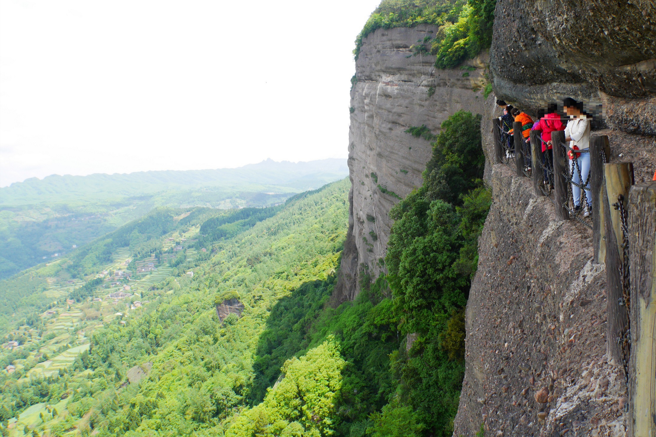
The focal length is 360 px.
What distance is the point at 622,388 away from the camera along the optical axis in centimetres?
320

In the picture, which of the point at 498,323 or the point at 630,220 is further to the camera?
the point at 498,323

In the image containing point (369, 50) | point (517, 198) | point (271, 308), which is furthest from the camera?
point (271, 308)

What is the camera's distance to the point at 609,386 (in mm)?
3338

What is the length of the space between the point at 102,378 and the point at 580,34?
9252cm

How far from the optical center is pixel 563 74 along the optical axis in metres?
7.21

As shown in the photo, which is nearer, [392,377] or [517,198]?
[517,198]

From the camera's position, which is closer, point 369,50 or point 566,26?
point 566,26

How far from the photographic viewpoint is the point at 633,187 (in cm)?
285

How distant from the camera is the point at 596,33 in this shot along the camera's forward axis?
208 inches

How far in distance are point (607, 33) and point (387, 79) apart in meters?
24.9

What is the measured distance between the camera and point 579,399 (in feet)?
11.8

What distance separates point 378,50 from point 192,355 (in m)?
49.7

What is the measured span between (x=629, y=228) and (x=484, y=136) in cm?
1313

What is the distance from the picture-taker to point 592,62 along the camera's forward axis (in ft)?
19.5

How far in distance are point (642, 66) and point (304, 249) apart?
224 feet

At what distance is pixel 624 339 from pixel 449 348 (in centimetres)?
989

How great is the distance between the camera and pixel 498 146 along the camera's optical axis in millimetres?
10648

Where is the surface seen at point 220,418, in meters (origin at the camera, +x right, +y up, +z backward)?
(-10.90, -20.19, -36.62)

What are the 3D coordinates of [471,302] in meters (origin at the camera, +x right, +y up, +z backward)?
(3.63, -2.13, -9.18)

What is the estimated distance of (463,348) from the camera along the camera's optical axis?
12086 millimetres

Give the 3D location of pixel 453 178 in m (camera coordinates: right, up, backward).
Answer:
(6.50, 2.06, -18.77)

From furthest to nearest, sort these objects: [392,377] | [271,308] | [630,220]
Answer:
[271,308]
[392,377]
[630,220]
